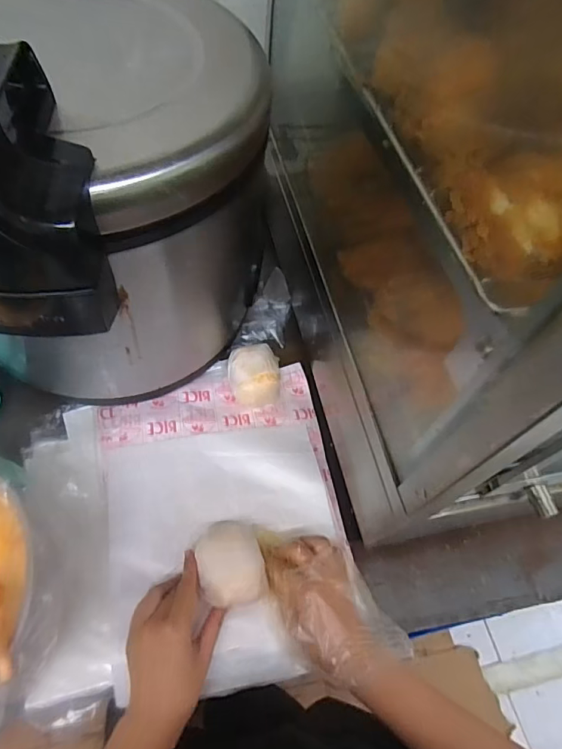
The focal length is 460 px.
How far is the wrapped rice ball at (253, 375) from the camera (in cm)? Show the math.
Edge pixels: (253, 344), (253, 408)
True size ≈ 8.2 cm
Size in the image = 408 - 344 = 64 px
Depth = focal length · true size / size in the image = 460 · 8.2 / 64 = 58.9 cm
